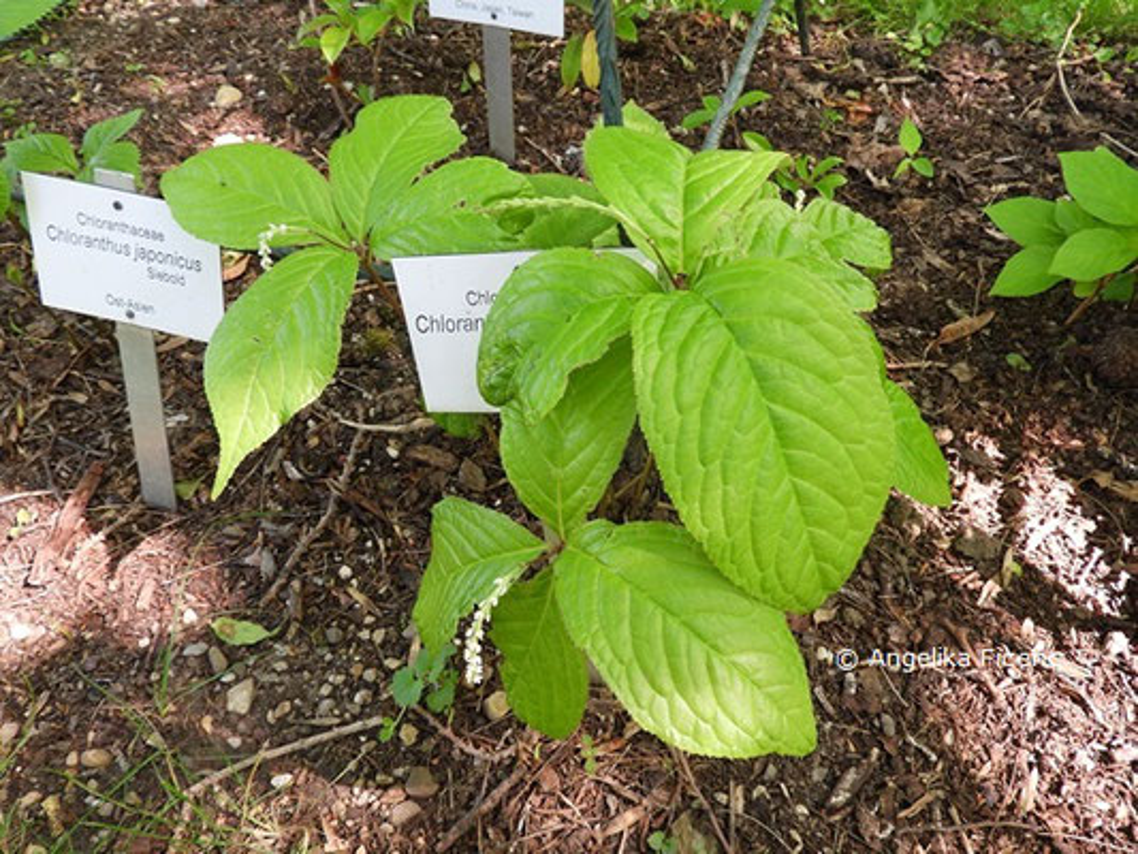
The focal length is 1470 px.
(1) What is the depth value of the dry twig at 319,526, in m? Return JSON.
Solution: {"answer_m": 0.854}
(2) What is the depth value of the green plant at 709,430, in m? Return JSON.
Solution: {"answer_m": 0.579}
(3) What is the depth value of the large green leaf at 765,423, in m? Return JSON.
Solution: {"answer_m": 0.575}
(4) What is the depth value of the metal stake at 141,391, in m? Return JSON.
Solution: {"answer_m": 0.835}
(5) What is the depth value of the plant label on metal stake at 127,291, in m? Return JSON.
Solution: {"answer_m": 0.794}
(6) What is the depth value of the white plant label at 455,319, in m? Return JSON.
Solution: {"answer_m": 0.725}
